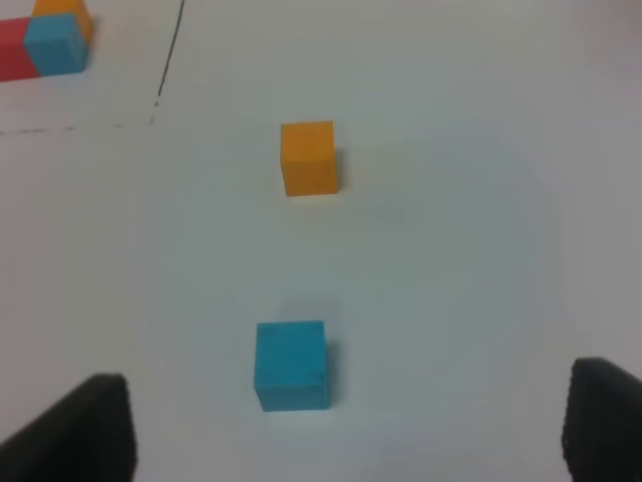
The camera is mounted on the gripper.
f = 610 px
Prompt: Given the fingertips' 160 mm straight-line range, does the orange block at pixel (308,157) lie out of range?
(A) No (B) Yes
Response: B

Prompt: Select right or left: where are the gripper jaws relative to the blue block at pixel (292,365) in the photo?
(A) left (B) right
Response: B

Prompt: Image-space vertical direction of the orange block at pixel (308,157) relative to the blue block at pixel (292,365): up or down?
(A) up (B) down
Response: A

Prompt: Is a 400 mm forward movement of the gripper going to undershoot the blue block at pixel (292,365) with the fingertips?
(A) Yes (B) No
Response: B

